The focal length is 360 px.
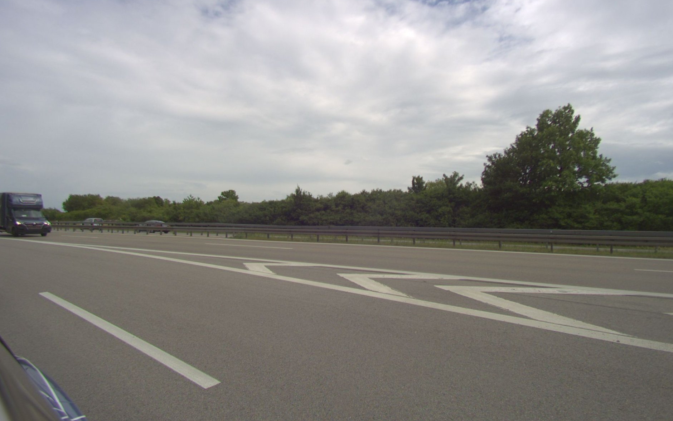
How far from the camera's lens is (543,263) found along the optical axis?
1083 centimetres

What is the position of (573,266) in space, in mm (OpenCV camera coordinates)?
(6581, 1526, 10028)

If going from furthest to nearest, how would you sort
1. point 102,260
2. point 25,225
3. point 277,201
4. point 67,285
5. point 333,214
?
point 277,201 → point 333,214 → point 25,225 → point 102,260 → point 67,285

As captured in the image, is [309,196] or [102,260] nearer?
[102,260]

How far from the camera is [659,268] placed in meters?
9.63

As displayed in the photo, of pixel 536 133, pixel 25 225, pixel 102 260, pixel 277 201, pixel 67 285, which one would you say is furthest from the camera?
pixel 277 201

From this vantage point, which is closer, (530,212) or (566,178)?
(566,178)

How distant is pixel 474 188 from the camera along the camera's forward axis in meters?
38.0

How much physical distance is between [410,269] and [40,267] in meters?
10.7

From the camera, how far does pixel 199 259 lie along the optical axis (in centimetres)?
1187

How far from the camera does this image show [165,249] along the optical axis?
1603cm

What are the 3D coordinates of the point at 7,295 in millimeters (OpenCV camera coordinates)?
(-6207, 1553, 6667)

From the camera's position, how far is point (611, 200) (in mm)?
32109

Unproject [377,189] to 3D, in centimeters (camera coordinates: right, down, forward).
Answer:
(524, -261, 4576)

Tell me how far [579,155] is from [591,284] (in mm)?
29538

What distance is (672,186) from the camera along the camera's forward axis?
2854 cm

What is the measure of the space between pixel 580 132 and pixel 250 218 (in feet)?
129

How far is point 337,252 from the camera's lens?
48.2 feet

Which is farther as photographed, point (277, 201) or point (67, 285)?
point (277, 201)

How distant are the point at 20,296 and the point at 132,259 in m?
5.64

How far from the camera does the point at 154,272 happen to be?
30.5ft

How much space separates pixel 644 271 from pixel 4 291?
14612 mm

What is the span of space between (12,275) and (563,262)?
15302mm
